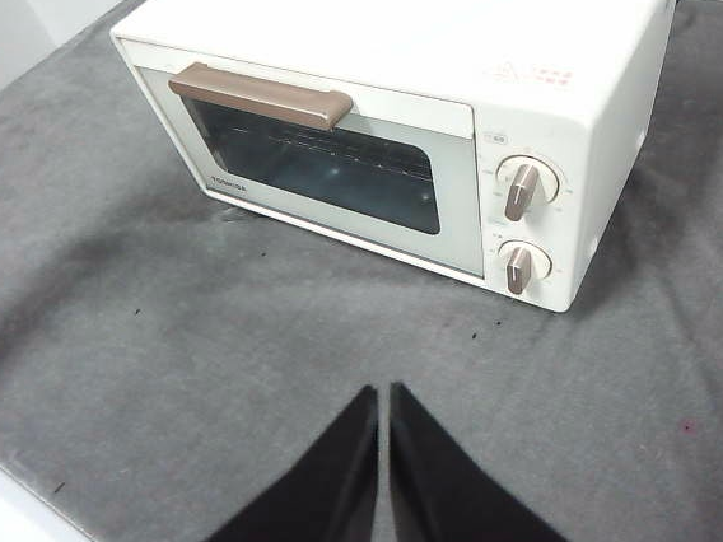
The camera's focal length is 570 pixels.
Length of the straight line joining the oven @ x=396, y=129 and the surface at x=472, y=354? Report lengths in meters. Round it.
Straight line: 0.18 m.
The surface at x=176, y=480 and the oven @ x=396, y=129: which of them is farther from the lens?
Looks like the surface at x=176, y=480.
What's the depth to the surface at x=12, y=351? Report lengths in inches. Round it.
I'd say 21 in.
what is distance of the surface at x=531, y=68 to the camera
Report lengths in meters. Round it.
It's about 0.31 m away.
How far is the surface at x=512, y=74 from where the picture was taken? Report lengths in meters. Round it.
It's 0.31 m away.
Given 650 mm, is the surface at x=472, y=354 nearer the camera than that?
yes
